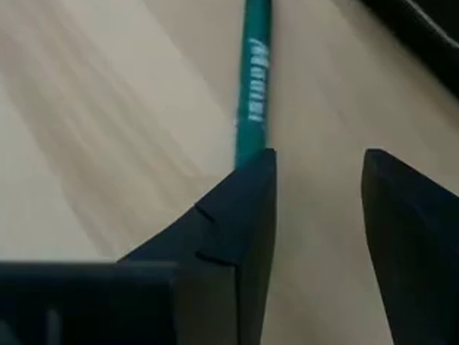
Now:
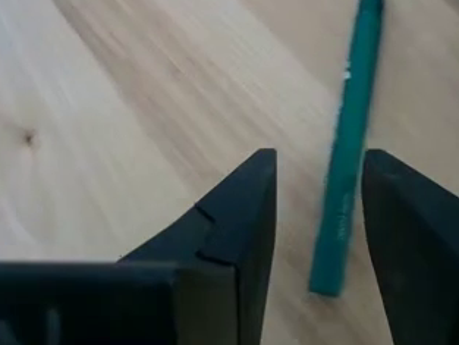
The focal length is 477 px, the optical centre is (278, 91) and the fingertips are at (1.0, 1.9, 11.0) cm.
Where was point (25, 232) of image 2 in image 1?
out of view
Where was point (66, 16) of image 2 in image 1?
out of view
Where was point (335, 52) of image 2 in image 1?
[218, 43]
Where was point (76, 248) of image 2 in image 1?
out of view
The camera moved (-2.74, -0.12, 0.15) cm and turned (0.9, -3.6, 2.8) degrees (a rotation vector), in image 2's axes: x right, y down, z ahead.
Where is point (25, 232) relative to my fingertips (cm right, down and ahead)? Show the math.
Match in image 1: out of view, so can't triangulate
Depth by eye: about 13.1 cm
Right of the camera = (x - centre x) * depth / focal length = (25 - 278) * 13.1 / 477 = -6.9 cm
Down from the camera = (y - centre y) * depth / focal length = (232 - 91) * 13.1 / 477 = 3.9 cm
From the fingertips = (right, down, depth) - fingertips = (-6.9, 3.9, 13.1) - (1.0, 1.9, 11.0) = (-7.9, 2.0, 2.1) cm
Would the fingertips close on that exact spot? no
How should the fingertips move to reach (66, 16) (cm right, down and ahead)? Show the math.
Match in image 1: out of view, so can't triangulate
Depth by eye: about 15.7 cm
Right of the camera = (x - centre x) * depth / focal length = (66 - 278) * 15.7 / 477 = -7.0 cm
Down from the camera = (y - centre y) * depth / focal length = (16 - 91) * 15.7 / 477 = -2.5 cm
From the fingertips = (right, down, depth) - fingertips = (-7.0, -2.5, 15.7) - (1.0, 1.9, 11.0) = (-8.0, -4.4, 4.7) cm
Would the fingertips close on that exact spot? no
